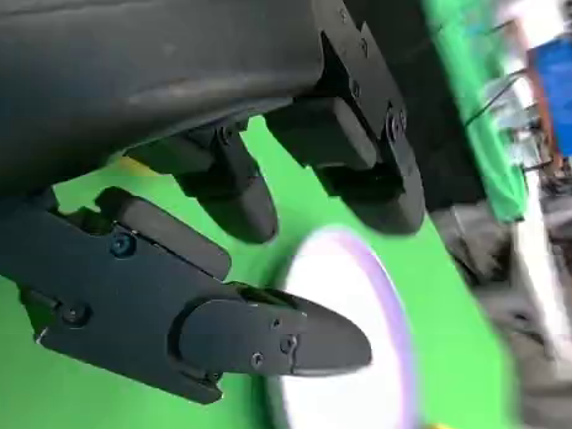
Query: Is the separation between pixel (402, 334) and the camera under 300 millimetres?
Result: no
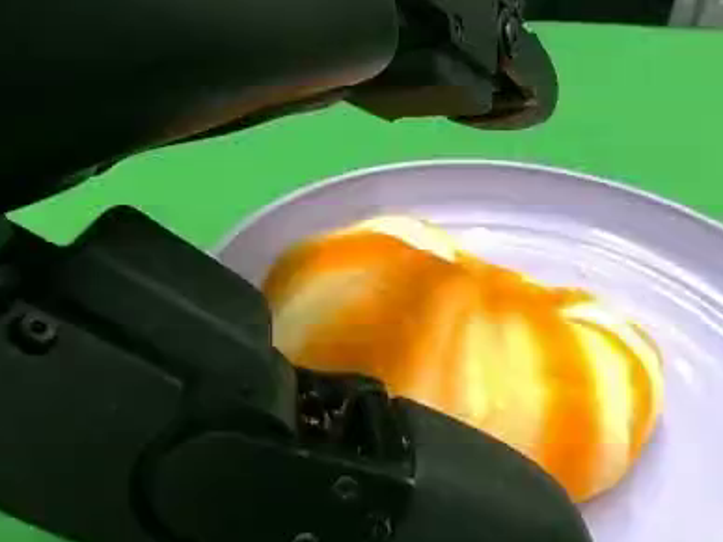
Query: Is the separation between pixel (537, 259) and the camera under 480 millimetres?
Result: yes
